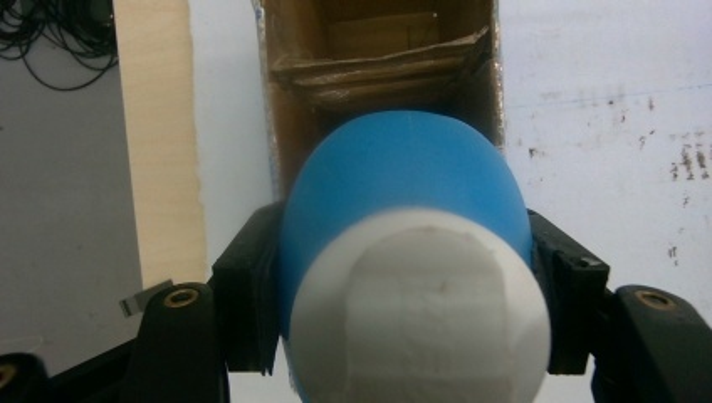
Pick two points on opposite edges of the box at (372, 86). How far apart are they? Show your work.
True size ≈ 10.3 cm
Edges: (266, 98), (498, 73)
Size in pixels = √((498 - 266)² + (98 - 73)²) = 233 px
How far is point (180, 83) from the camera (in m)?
0.363
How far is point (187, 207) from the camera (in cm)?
36.7
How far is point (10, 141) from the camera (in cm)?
112.5
